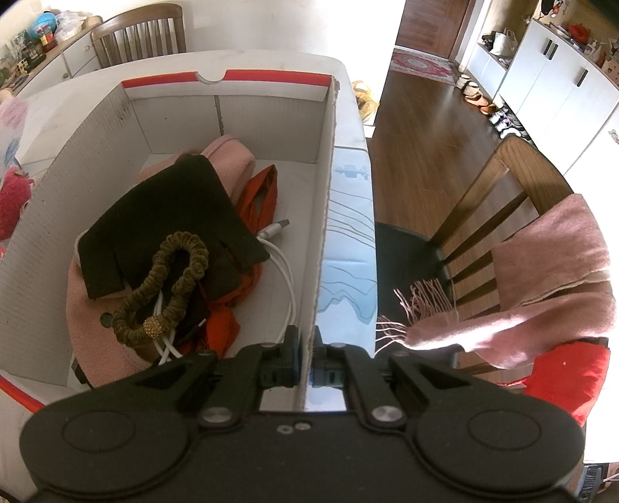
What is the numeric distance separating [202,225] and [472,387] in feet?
0.600

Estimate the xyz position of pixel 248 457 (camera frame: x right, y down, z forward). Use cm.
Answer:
(-1.2, 3.5, 4.5)

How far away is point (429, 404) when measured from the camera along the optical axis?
6.1cm

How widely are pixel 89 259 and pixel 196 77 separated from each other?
0.615 feet

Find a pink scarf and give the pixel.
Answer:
[549,271]

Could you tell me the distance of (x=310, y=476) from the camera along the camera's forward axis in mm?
41

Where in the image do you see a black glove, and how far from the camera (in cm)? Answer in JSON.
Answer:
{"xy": [162, 216], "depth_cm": 17.9}

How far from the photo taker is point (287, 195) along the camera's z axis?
0.271 m

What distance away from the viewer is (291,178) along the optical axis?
0.281 meters

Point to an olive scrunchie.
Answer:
(170, 286)

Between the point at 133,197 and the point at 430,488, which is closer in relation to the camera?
the point at 430,488

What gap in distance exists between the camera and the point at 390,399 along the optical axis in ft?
0.213

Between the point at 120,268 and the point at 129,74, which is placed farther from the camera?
the point at 129,74

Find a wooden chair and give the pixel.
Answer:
(514,193)

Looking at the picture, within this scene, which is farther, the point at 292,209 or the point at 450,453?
the point at 292,209

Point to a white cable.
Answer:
(291, 289)

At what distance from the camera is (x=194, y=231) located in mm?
185

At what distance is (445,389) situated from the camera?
0.232 feet

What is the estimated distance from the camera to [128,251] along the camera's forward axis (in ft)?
0.562

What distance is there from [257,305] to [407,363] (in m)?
0.148

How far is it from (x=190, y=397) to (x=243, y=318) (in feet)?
0.470

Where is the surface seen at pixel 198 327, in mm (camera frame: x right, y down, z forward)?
(-77, 36, 176)
